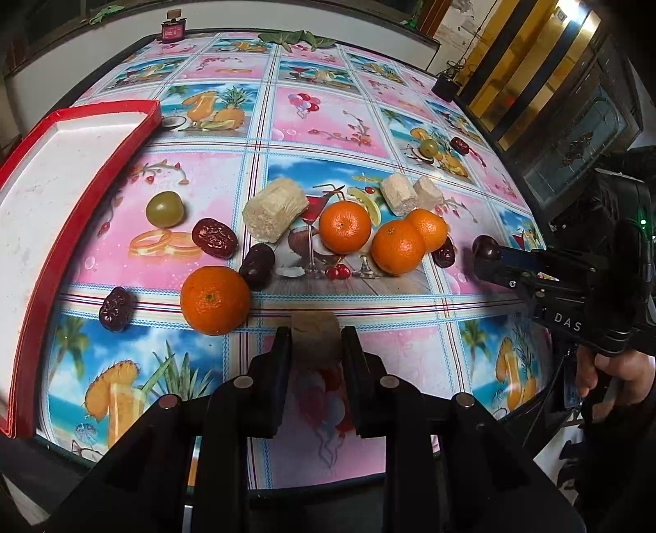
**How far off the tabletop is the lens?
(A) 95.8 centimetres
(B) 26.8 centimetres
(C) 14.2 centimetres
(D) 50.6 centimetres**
C

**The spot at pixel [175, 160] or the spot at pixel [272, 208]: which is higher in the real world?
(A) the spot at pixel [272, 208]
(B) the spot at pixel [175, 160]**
A

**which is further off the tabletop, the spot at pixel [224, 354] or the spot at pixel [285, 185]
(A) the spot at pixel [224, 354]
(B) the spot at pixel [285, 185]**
B

